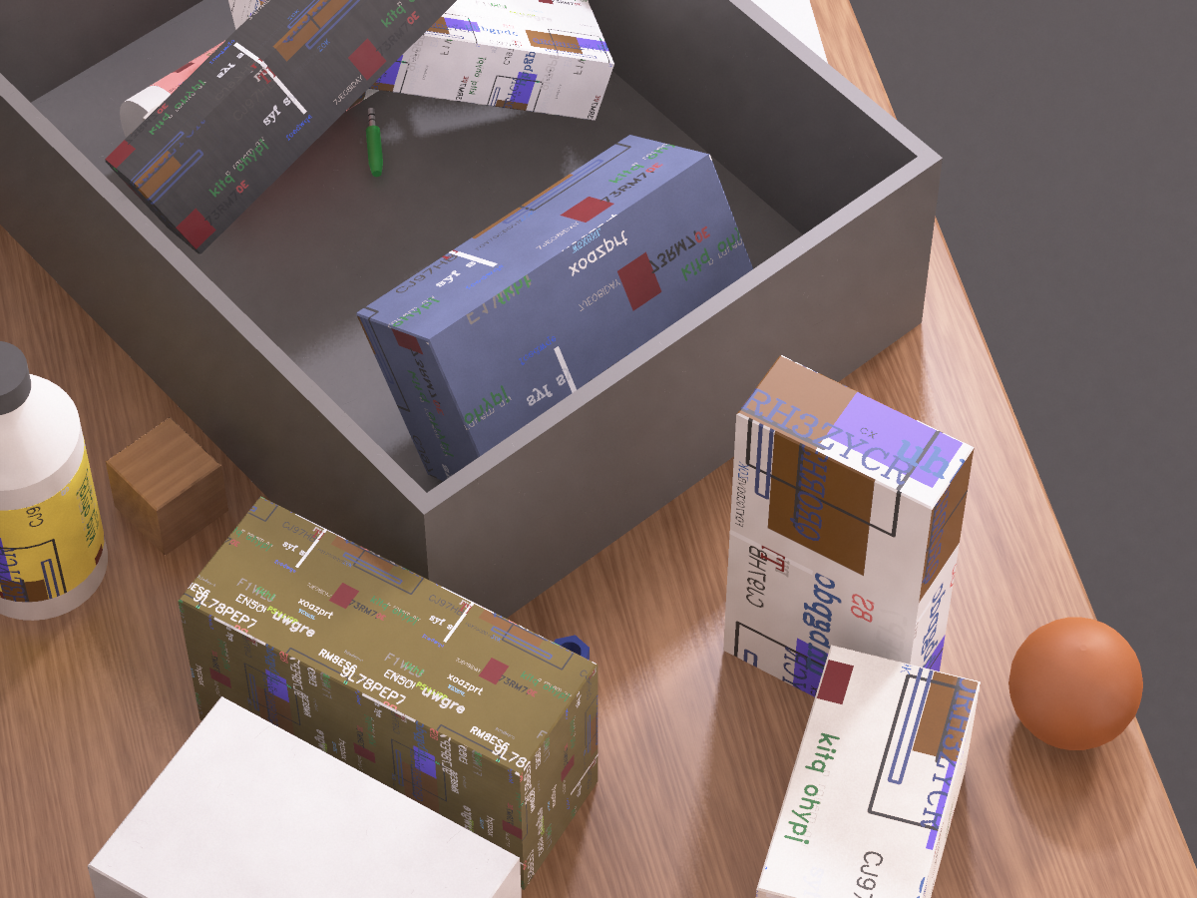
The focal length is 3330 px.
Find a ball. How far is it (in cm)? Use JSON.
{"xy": [1075, 683], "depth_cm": 141.5}
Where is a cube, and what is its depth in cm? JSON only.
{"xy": [167, 486], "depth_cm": 149.5}
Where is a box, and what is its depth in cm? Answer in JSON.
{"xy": [553, 296], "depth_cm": 148.0}
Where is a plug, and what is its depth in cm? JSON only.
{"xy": [374, 145], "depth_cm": 164.9}
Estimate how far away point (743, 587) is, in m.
1.44
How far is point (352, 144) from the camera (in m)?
1.66
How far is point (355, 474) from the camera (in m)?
1.42
